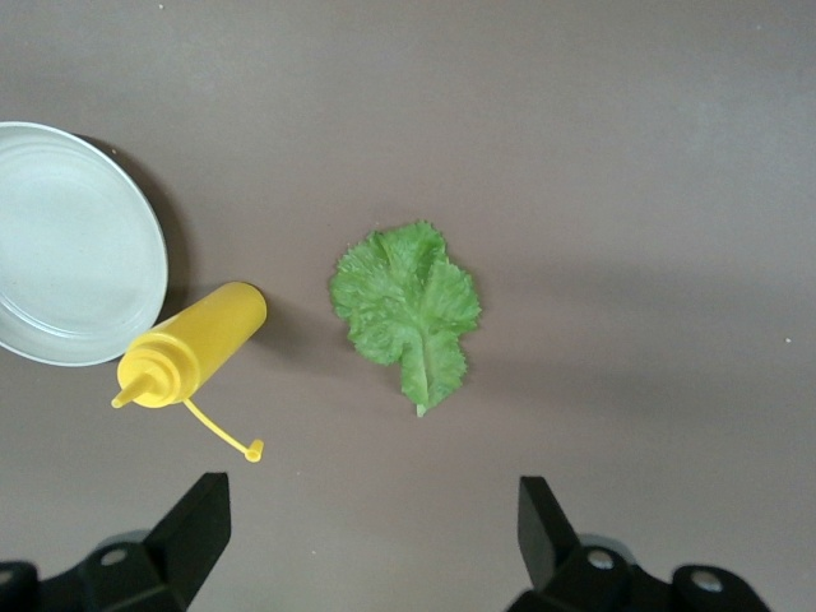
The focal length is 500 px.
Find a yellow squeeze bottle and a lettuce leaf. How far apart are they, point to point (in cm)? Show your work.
Yellow squeeze bottle: at (174, 357), depth ≈ 28.7 cm
Lettuce leaf: at (406, 302), depth ≈ 40.5 cm
Difference in the image plane ≈ 13.8 cm
Depth difference = 40.5 - 28.7 = 11.8 cm
Total distance = √(difference in the image plane² + depth difference²) = √(13.8² + 11.8²) = 18.2 cm
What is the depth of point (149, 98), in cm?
38.1
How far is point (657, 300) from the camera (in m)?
0.41
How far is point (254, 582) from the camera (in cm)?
52.4
